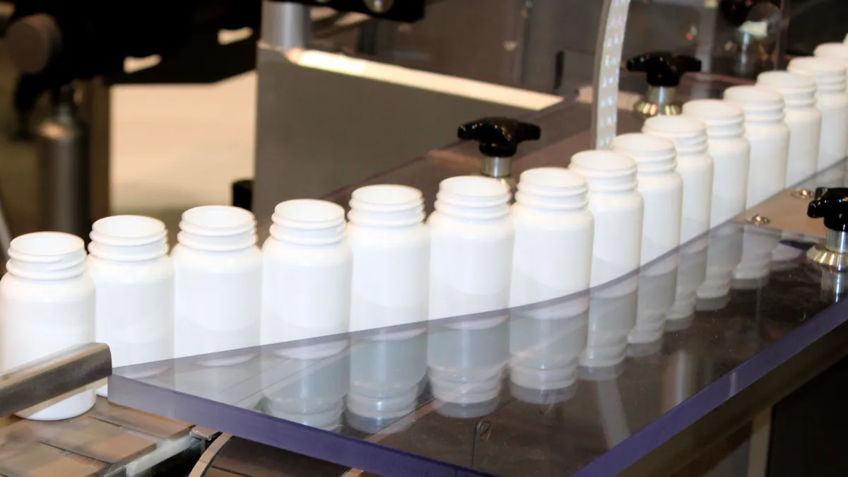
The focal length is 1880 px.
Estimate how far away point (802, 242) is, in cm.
119.3
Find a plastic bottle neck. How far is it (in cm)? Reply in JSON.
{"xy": [46, 256], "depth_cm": 92.4}
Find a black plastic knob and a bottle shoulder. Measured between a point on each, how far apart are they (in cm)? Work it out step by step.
Black plastic knob: at (499, 135), depth ≈ 124.4 cm
Bottle shoulder: at (305, 252), depth ≈ 97.2 cm
Offset across the image ≈ 13.4 cm
Depth offset = 124.4 − 97.2 = 27.2 cm
Total distance = √(offset across the image² + depth offset²) = √(13.4² + 27.2²) = 30.3 cm
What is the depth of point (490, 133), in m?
1.249
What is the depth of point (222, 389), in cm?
93.1
